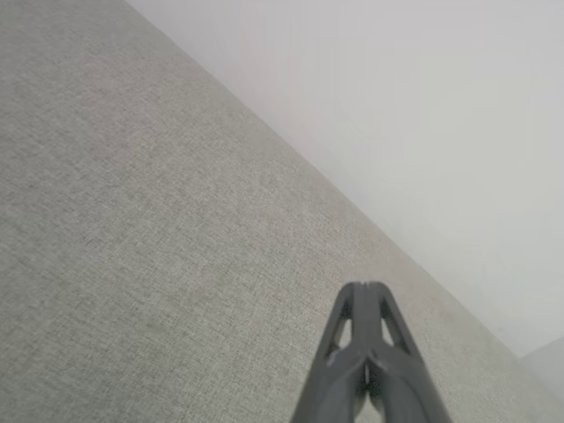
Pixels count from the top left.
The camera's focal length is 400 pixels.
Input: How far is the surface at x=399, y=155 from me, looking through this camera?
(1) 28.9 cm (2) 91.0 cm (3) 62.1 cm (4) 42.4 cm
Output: (3)
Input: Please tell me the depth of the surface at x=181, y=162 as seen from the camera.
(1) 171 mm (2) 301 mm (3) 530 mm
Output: (2)
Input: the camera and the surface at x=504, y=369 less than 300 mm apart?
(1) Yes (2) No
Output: (2)
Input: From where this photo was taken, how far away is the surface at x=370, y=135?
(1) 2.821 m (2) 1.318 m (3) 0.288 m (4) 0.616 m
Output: (4)
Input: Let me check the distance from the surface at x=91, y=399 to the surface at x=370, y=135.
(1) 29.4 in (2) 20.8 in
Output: (2)
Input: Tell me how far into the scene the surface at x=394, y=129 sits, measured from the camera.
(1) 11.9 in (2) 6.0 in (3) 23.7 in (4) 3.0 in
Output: (3)
